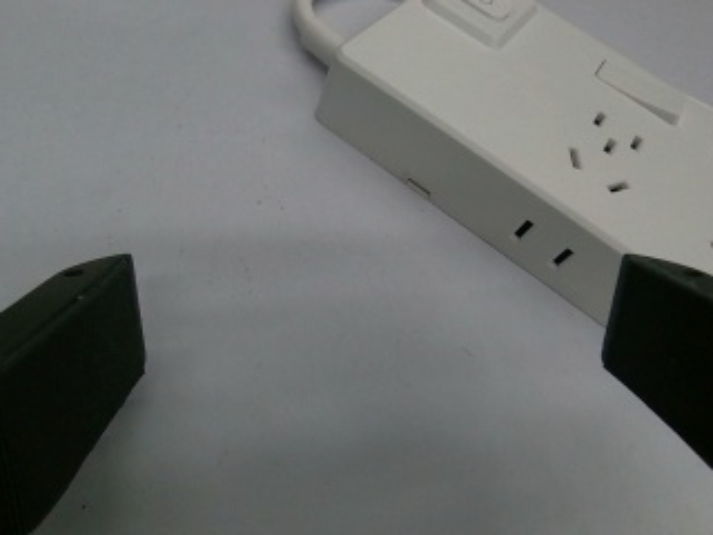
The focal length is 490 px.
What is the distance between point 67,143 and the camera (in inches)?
4.85

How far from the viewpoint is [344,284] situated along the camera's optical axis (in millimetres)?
124

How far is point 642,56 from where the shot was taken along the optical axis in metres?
0.227

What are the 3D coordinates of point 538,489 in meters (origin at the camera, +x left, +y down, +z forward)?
(-0.041, 0.051, 0.111)

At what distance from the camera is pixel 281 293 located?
0.119 metres

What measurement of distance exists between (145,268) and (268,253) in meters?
0.029

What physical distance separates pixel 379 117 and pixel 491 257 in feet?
0.169

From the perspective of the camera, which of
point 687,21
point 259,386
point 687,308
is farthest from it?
point 687,21

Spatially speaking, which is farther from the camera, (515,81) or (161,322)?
(515,81)

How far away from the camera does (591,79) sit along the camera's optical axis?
0.515 feet

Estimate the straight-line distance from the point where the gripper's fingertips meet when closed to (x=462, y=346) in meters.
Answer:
0.027

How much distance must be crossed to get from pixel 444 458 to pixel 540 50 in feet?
0.426

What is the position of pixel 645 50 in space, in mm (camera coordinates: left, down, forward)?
(-136, -102, 230)

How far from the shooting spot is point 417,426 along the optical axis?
0.364 ft

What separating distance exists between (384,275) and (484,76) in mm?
67

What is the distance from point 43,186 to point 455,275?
0.108 m

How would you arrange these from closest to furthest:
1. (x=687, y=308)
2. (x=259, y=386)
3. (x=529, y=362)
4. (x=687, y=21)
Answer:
(x=687, y=308)
(x=259, y=386)
(x=529, y=362)
(x=687, y=21)

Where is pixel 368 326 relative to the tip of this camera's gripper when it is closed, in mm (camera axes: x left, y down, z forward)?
(3, 7, 7)

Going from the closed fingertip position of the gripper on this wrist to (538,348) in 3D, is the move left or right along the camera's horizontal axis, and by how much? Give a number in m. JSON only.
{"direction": "right", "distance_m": 0.042}

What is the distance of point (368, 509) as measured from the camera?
0.099 m

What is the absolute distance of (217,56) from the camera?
0.505 ft

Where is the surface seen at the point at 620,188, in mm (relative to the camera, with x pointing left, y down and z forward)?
(-74, -22, 137)

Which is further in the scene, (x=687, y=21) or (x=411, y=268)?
(x=687, y=21)

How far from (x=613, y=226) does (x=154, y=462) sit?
0.394 feet

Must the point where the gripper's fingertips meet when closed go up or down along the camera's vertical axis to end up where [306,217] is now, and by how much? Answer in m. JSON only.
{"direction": "up", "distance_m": 0.021}

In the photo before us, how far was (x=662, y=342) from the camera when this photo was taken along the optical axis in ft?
0.269
